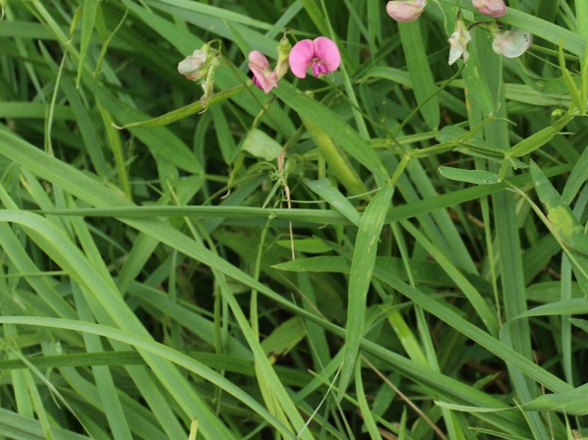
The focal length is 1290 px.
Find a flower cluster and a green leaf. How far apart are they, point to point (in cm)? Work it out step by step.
Flower cluster: at (261, 65), depth ≈ 44.7 cm
Green leaf: at (586, 395), depth ≈ 44.0 cm
Offset in the image plane ≈ 15.9 cm
Depth offset = 44.7 − 44.0 = 0.7 cm
Total distance = √(offset in the image plane² + depth offset²) = √(15.9² + 0.7²) = 15.9 cm
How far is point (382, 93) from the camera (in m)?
0.54
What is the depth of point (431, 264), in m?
0.50
